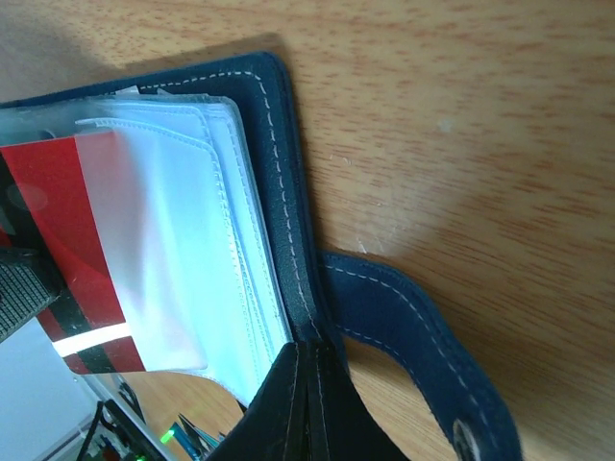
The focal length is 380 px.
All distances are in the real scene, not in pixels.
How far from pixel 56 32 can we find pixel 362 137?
10.7 centimetres

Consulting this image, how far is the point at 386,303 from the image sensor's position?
2.84 inches

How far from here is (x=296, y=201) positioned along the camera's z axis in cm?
7.3

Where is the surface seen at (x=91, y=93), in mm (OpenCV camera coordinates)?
(-58, -36, 102)

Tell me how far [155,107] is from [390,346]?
71 millimetres

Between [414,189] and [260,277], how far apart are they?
0.04 meters

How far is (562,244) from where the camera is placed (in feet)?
0.16

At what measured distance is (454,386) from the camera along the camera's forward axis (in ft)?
0.21

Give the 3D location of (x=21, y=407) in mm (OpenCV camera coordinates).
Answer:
(-471, 300, 622)

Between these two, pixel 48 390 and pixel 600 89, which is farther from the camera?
pixel 48 390

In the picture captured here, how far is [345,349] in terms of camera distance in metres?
0.09

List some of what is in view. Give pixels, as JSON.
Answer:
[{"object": "clear sleeve", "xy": [184, 250]}]

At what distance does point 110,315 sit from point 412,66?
12.4 cm

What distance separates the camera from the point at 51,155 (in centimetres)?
10.5

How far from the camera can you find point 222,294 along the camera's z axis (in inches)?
3.93

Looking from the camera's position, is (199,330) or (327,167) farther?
(199,330)

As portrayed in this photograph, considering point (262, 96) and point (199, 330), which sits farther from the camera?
point (199, 330)

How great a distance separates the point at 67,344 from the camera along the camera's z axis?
0.14 meters
